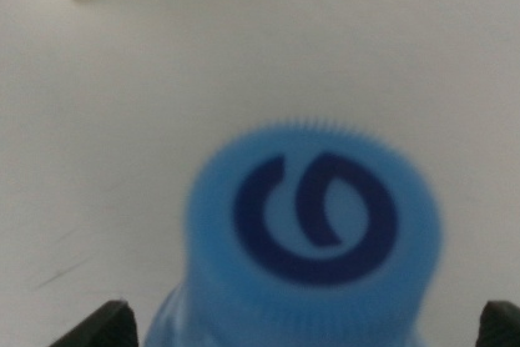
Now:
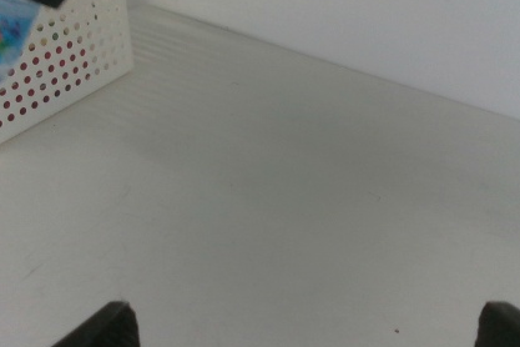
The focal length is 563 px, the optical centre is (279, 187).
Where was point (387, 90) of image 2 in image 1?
out of view
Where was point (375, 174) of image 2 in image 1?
out of view
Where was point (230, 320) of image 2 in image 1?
out of view
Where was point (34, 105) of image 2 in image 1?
out of view
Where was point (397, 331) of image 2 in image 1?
out of view
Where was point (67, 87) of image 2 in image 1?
out of view
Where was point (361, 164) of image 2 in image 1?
out of view
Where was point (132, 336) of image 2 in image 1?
on the gripper
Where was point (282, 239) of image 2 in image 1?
out of view
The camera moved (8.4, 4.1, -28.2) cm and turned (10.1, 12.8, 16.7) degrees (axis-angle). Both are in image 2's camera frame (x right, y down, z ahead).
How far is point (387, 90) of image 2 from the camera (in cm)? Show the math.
In image 1: out of view, so can't triangulate
Depth ≈ 71.6 cm
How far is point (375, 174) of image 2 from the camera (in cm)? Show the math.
In image 1: out of view, so can't triangulate
Depth ≈ 58.3 cm
